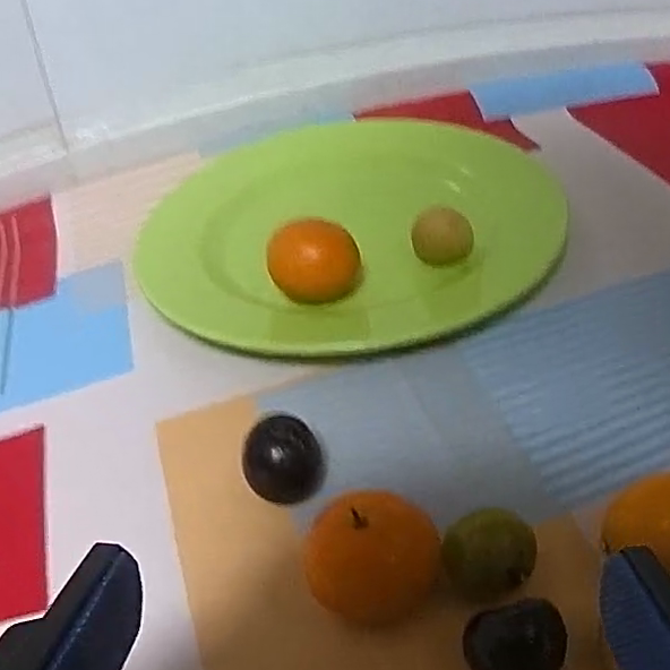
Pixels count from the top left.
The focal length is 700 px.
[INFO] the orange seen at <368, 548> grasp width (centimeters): 4
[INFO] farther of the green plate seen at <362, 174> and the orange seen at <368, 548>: green plate
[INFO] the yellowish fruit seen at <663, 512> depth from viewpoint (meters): 0.19
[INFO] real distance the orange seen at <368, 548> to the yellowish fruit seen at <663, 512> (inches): 3
